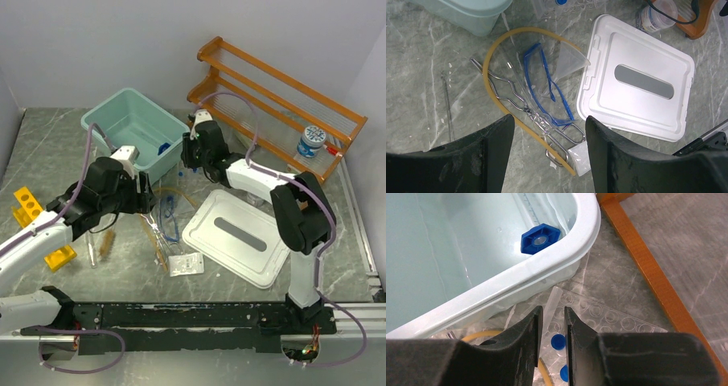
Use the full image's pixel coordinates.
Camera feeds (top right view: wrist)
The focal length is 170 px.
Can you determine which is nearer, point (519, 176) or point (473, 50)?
point (473, 50)

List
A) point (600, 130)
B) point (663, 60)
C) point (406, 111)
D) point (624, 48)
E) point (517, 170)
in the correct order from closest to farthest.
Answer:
point (600, 130)
point (406, 111)
point (517, 170)
point (624, 48)
point (663, 60)

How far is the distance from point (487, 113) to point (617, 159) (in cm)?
24.1

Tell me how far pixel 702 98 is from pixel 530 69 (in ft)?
1.50

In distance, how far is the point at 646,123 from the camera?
0.37 metres

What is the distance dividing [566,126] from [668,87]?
0.846 feet

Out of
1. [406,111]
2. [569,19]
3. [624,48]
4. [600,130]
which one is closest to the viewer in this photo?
[600,130]

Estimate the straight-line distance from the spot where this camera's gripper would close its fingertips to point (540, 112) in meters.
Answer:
0.15

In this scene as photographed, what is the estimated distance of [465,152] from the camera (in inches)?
2.77

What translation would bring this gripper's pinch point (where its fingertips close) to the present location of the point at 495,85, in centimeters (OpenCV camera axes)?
(-9.2, -3.8, 12.8)

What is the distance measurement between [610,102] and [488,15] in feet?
0.86

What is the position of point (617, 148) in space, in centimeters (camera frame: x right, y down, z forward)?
(2.8, 2.3, 8.0)

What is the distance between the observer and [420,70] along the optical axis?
244 mm

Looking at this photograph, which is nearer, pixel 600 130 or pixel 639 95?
pixel 600 130

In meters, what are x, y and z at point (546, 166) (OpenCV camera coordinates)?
(-0.019, 0.121, 0.304)

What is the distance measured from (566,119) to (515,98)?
0.10 m

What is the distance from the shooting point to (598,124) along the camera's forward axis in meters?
0.12

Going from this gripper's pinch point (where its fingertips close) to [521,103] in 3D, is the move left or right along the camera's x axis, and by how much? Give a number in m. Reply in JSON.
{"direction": "left", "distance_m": 0.053}

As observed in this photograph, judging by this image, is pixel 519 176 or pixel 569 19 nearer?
pixel 519 176

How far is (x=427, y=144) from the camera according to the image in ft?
0.80

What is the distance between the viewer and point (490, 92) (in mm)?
268

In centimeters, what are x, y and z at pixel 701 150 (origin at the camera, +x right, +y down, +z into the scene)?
(36.5, 13.4, 43.4)

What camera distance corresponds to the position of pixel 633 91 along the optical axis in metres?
0.35

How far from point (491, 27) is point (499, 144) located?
19.8 centimetres

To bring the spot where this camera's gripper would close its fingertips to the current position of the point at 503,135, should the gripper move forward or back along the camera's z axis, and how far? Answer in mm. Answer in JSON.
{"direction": "back", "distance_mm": 31}

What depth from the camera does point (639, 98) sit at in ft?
1.18

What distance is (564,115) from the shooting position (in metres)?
0.32
